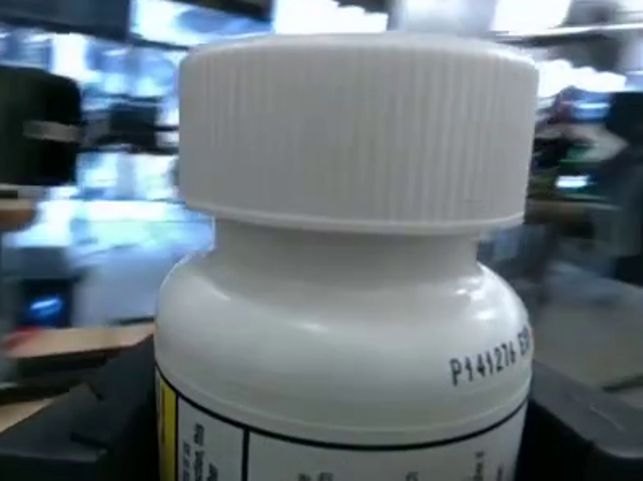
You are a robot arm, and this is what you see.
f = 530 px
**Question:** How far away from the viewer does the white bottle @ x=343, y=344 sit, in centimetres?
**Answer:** around 5.4 cm

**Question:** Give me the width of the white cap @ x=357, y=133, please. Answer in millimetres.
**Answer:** around 19 mm

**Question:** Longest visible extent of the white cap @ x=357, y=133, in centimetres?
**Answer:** around 4.1 cm

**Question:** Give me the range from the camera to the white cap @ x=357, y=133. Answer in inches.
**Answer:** around 2.1 in

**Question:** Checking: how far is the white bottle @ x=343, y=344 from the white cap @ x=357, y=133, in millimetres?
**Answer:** around 21 mm

